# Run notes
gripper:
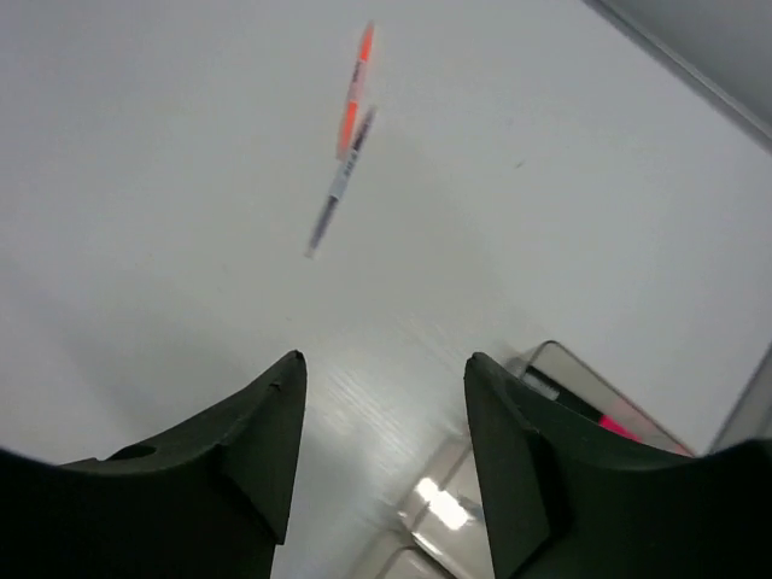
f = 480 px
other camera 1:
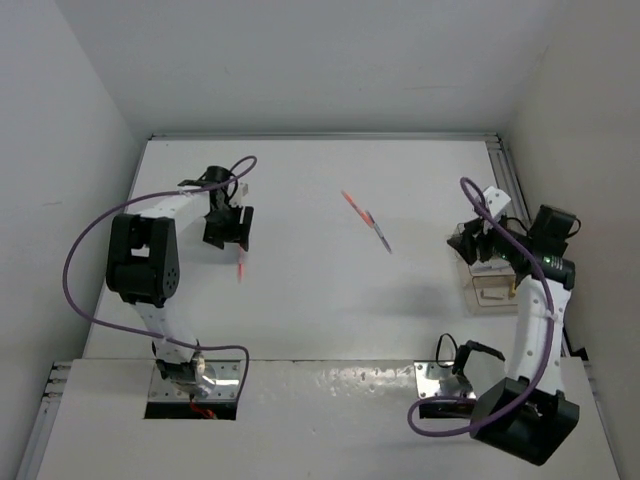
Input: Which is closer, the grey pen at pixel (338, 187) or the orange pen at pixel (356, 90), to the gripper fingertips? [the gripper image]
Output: the grey pen
